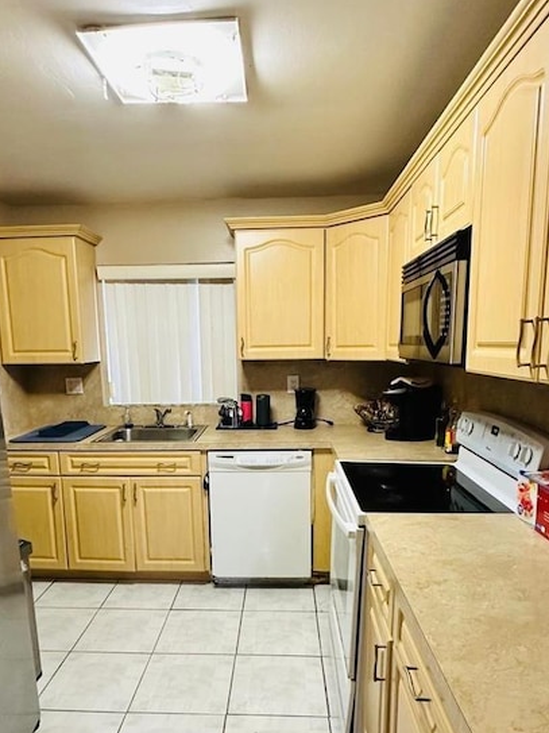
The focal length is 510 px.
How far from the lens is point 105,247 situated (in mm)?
3514

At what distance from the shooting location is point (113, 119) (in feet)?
7.43

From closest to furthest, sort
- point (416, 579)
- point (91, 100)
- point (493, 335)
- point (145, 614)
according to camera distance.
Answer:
point (416, 579) → point (493, 335) → point (91, 100) → point (145, 614)

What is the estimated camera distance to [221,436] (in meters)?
3.10

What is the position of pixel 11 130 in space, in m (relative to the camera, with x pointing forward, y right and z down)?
(2.35, -1.16, -1.01)

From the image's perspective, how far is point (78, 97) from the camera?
2076 mm

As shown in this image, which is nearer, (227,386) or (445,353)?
(445,353)

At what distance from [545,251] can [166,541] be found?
8.03 feet

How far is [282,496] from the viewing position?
2821mm

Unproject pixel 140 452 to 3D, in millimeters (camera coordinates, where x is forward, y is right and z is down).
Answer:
(2851, -771, 511)

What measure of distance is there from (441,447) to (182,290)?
6.40ft

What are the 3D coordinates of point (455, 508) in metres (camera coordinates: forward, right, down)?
(1.70, 0.61, 0.49)

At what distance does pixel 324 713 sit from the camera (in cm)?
184

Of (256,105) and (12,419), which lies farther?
(12,419)

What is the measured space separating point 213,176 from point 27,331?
1.47m

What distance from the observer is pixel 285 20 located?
170 cm

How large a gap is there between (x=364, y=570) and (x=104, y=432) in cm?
219

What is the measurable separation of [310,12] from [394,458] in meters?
1.67

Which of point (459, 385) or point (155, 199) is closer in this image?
point (459, 385)

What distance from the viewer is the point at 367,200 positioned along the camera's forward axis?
3.48 meters

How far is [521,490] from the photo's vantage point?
1575 millimetres

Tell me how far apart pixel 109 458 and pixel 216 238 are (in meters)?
1.60

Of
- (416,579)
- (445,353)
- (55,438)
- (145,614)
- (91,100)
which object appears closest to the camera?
(416,579)
